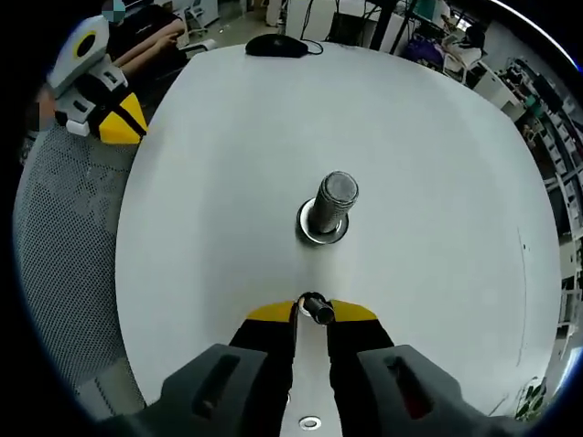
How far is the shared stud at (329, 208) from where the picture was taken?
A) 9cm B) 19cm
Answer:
A
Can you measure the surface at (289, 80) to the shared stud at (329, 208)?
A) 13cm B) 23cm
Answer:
B
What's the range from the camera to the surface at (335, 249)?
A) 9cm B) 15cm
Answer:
B
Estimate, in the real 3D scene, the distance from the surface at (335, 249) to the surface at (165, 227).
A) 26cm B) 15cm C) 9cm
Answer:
B
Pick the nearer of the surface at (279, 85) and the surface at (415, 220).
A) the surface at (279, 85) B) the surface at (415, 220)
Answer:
B
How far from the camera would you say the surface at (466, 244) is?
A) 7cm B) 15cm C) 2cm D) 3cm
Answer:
B
